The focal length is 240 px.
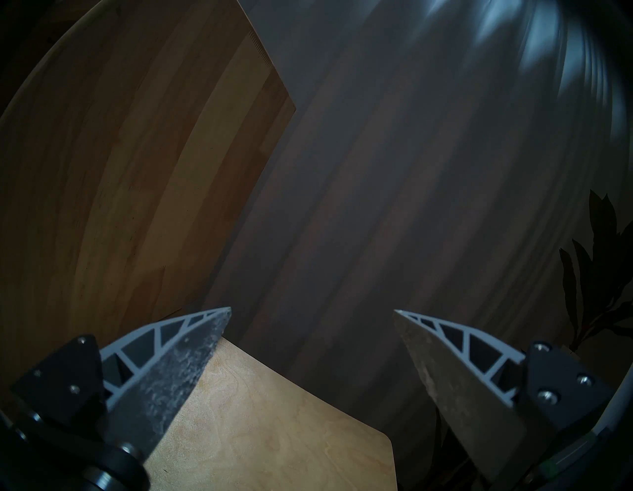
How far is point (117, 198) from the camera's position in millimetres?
174

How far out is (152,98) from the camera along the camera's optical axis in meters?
0.15

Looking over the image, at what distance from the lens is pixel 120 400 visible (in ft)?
0.15

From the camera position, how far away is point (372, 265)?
2.826 ft

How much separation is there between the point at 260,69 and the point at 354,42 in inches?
33.12

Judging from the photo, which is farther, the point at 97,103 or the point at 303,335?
the point at 303,335

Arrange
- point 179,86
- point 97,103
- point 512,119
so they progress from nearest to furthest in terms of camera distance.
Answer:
point 97,103, point 179,86, point 512,119

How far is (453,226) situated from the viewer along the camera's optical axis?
0.82 m

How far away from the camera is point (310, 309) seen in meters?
0.90

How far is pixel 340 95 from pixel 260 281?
0.75 m

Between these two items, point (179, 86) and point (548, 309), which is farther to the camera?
point (548, 309)

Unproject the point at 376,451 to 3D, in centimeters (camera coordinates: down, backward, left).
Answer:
(32.0, -32.3, -9.9)

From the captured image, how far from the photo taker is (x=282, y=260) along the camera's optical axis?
2.936 ft

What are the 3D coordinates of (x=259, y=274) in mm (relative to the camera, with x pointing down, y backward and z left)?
(119, -909, 201)

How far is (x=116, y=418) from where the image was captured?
0.04m

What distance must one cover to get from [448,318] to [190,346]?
0.97 metres

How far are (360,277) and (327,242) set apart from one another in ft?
0.56

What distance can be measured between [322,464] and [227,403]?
0.14 metres

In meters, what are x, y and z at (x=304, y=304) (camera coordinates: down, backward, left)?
(0.228, -0.901, 0.033)

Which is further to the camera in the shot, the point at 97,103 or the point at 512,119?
the point at 512,119

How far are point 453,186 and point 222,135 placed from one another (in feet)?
2.69

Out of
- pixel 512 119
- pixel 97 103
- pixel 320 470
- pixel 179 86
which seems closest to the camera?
pixel 97 103

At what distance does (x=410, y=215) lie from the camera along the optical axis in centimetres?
83.4
